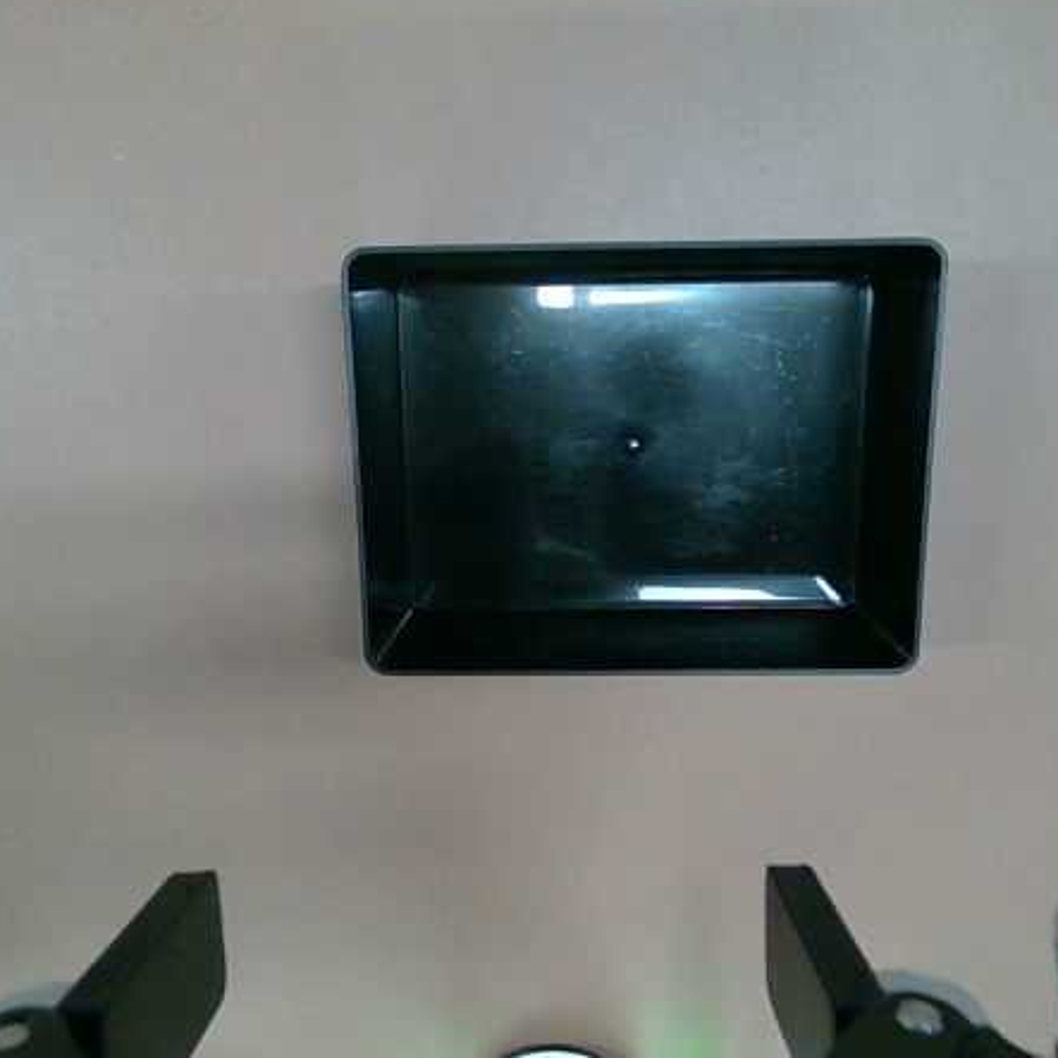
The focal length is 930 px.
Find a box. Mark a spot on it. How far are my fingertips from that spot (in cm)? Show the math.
Where the fingertips would meet: pixel (494, 882), depth ≈ 16.4 cm
Box: pixel (373, 445), depth ≈ 55.3 cm
Ahead = object depth - fingertip depth = 55.3 - 16.4 = 38.9 cm
Right of the fingertips ≈ -9.8 cm
Down from the fingertips ≈ -12.0 cm
Straight-line distance = √(ahead² + right² + down²) = √(38.9² + (-9.8)² + (-12.0)²) = 41.9 cm
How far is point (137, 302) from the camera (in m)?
0.602
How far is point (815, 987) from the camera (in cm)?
11.9
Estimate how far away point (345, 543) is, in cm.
63.5
